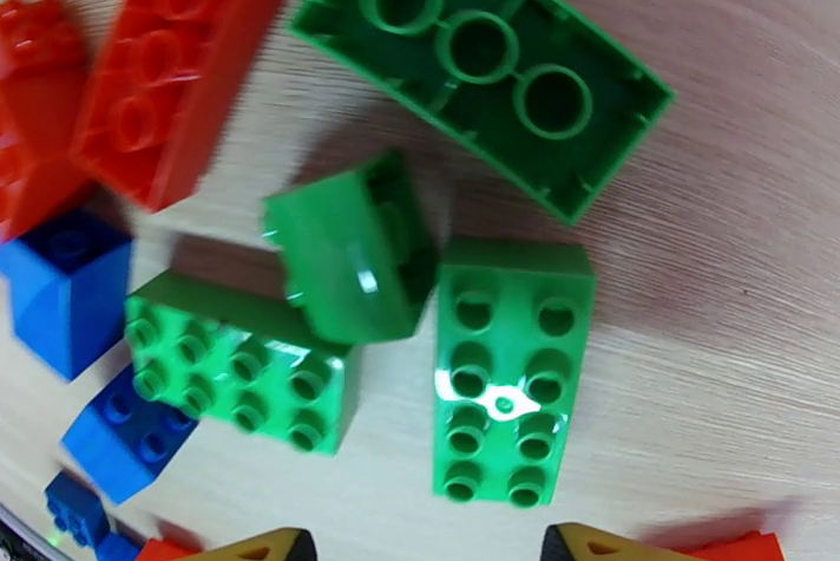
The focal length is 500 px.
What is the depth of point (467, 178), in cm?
10.7
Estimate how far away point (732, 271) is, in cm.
10.3
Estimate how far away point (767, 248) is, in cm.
9.9
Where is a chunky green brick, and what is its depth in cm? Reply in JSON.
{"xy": [516, 300], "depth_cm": 9.6}
